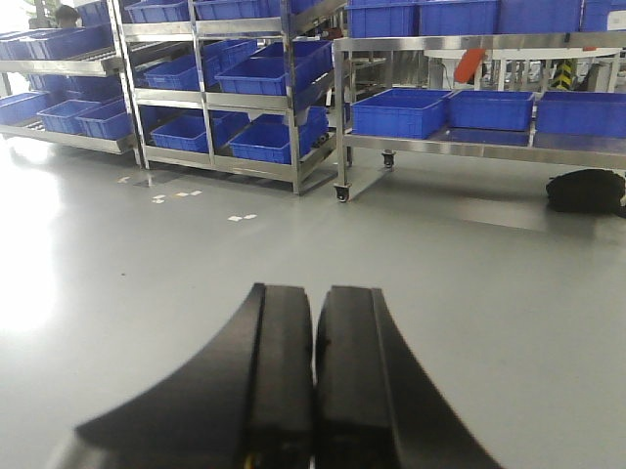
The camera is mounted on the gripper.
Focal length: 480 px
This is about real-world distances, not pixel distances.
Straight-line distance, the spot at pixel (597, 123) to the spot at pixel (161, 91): 7.9 feet.
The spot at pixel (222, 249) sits 7.1 feet from the camera.
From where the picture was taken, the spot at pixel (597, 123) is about 7.6 feet away.
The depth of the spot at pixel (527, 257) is 6.5 feet.
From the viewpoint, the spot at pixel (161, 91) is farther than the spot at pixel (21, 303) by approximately 3.8 feet.
